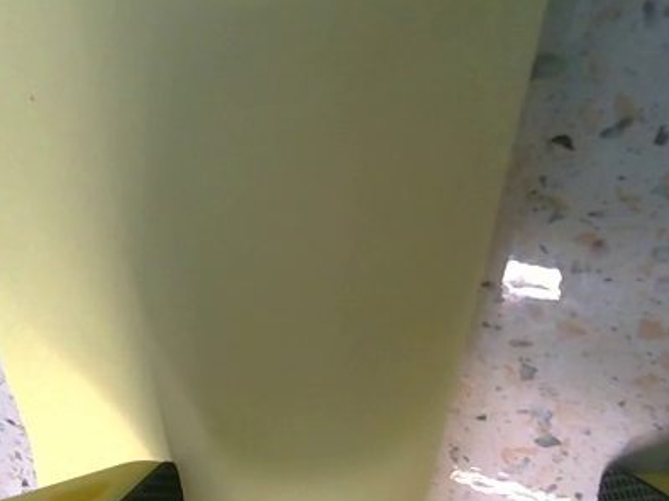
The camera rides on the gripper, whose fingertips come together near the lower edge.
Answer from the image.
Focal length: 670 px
### Give me the side offset to the yellow paper at (241, 53), measured from the fingertips. Answer in meters. A rough figure will do. Return JSON. Positive means left.
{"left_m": 0.02}

### In the end effector frame, what up/down move lines me up with the yellow paper at (241, 53) (meters)? A rough figure will do. Return JSON. Positive means down.
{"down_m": -0.06}

